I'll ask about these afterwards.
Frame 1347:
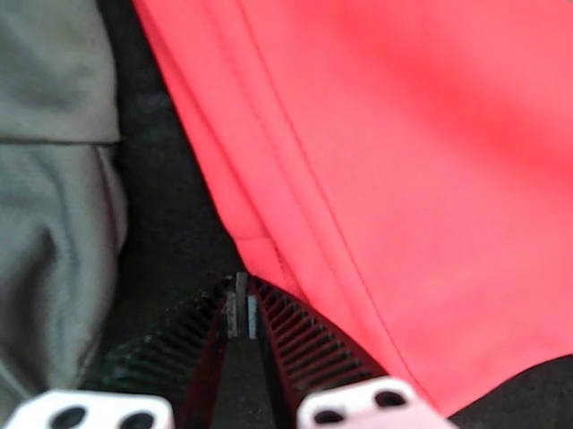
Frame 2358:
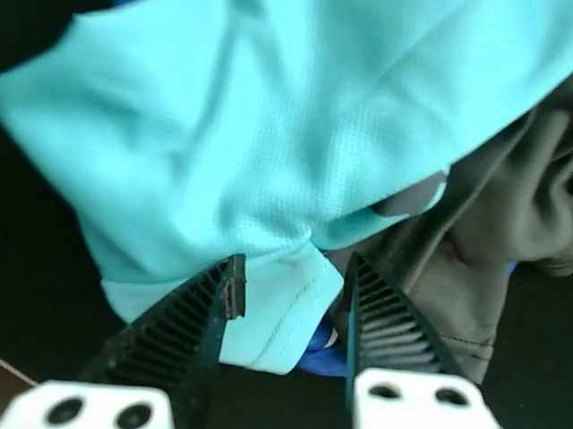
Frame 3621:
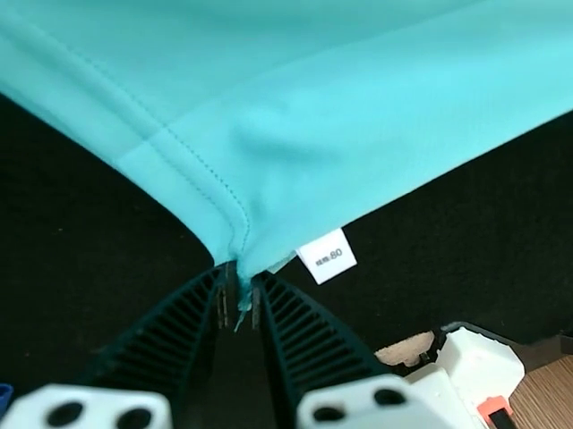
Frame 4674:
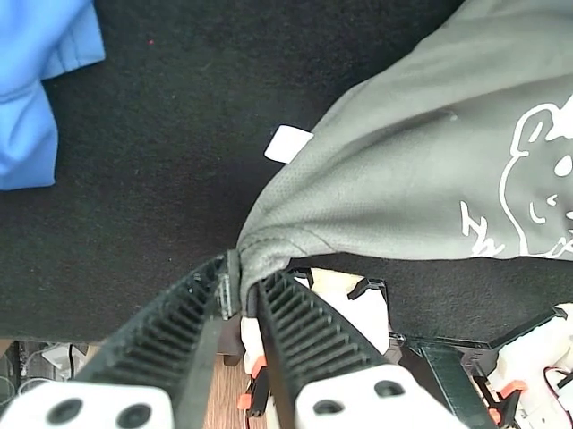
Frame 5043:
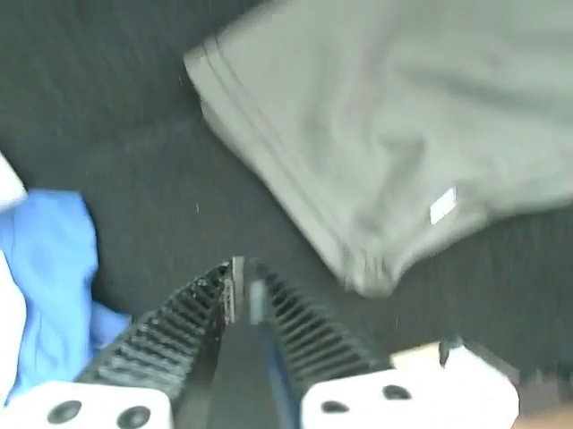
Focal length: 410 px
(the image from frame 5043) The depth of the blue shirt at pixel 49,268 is 26.9 cm.
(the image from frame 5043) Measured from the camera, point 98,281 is 28.8 cm away.
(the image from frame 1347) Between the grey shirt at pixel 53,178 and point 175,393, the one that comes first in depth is point 175,393.
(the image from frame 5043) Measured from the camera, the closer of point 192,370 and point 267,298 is point 192,370.
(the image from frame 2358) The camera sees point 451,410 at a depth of 7.3 cm.
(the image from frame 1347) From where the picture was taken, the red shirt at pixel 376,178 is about 12.7 cm away.
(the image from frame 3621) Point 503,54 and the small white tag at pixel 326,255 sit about 9.9 cm from each other.
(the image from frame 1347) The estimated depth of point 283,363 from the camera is 8.7 cm.
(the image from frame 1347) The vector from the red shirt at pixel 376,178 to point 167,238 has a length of 6.9 cm.
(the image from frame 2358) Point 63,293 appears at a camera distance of 21.9 cm.
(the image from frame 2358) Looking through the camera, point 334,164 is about 13.1 cm away.
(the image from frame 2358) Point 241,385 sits 22.1 cm from the camera.
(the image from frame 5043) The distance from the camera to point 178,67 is 24.1 cm.
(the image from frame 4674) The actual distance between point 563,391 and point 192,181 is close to 35.5 cm.
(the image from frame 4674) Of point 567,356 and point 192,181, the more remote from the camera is point 567,356.
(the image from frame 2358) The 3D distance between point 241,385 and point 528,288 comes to 15.1 cm.
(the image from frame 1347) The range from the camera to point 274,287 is 11.5 cm.
